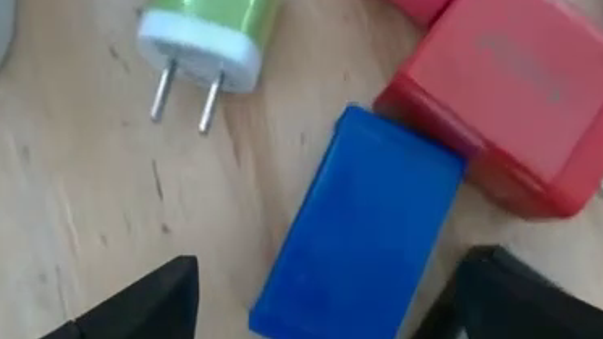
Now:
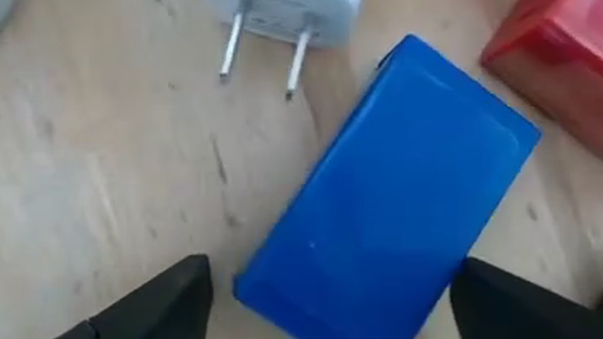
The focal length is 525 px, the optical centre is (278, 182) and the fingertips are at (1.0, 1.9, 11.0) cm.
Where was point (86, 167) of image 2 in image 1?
[54, 184]
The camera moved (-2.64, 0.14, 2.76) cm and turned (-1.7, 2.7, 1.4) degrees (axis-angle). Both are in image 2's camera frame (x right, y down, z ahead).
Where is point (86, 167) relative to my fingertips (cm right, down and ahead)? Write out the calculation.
In image 1: (54, 184)
Lens distortion: small
Corrected for the turn = (54, 184) rotated by (1.7, -2.7, -1.4) degrees = (24, 174)
Parallax in x = 24 - 86 = -62 px
Pixels from centre = 24 - 278 = -254 px
Depth = (focal length * move right - pixels from centre * move ahead) / parallax = (525 * (-2.64) - (-254) * 2.76) / (-62) = (-1386 - (-701.04)) / (-62) = -684.96 / (-62) = 11.0 cm
Right of the camera = (x - centre x) * depth / focal length = (86 - 278) * 11.0 / 525 = -4.0 cm
Down from the camera = (y - centre y) * depth / focal length = (167 - 182) * 11.0 / 525 = -0.3 cm
From the fingertips = (right, down, depth) - fingertips = (-4.0, -0.3, 11.0) - (1.0, 1.9, 11.0) = (-5.0, -2.2, 0.0) cm
Between the fingers? no
